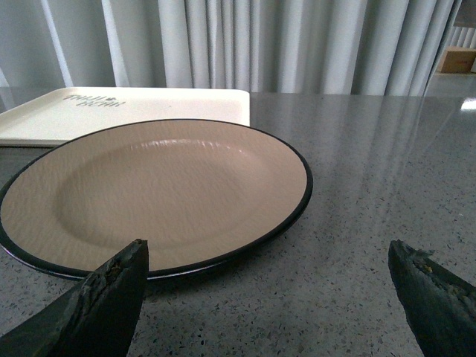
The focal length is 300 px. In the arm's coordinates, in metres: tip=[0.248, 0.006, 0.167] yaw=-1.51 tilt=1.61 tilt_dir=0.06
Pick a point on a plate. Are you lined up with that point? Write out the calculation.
Plate: at (149, 190)
Going straight down, the gripper lands: below the picture
Gap right in the picture ≈ -0.089 m
Gap up in the picture ≈ 0.150 m
Picture right, in the arm's axes = (cos(yaw), sin(yaw)) = (cos(-1.51), sin(-1.51)) = (0.061, -0.998)
Picture up, in the arm's axes = (-sin(yaw), cos(yaw)) = (0.998, 0.061)
Move = gap right × picture right + gap up × picture up = -0.089 × (0.061, -0.998) + 0.150 × (0.998, 0.061) = (0.144, 0.098) m
Goal = tip + move = (0.248, 0.006) + (0.144, 0.098) = (0.392, 0.104) m
Distance to move = √(0.144² + 0.098²) = 0.174 m
Lined up (within 0.02 m)? 0.174 ≥ 0.02, so no
